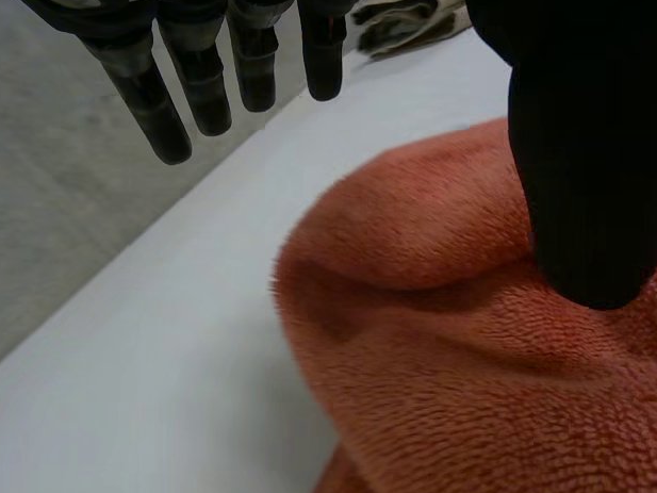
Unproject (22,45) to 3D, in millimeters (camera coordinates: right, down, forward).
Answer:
(-363, -239, 502)

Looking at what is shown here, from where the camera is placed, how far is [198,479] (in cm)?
18.5

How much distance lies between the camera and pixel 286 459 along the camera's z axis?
17.0cm

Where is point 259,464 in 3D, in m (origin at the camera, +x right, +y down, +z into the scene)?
(-0.029, 0.093, 0.175)

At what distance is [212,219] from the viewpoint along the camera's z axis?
466mm

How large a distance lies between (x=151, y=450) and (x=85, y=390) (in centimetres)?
12.3

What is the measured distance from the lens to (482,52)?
1.468 feet

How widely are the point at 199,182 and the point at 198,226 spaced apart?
213mm

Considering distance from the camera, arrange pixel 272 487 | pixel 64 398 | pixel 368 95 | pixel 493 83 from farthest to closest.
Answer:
pixel 368 95, pixel 493 83, pixel 64 398, pixel 272 487

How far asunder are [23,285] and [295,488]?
19.19 inches

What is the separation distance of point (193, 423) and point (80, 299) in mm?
364

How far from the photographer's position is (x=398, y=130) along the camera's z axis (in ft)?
1.286

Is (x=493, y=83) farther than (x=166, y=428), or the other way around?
(x=493, y=83)

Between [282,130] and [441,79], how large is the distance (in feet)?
0.888

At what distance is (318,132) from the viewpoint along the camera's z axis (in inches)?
20.57

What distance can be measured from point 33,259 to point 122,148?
185 millimetres

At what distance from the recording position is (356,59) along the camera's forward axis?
784 mm

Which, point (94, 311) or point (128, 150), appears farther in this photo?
point (128, 150)

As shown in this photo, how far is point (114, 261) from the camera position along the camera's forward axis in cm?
55.6

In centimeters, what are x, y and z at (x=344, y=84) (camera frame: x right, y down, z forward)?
(2.5, -25.7, 66.5)

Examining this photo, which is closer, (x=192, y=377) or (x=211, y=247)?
(x=192, y=377)

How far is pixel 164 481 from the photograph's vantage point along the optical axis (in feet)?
0.636

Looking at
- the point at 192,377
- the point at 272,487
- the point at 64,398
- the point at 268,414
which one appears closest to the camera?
the point at 272,487
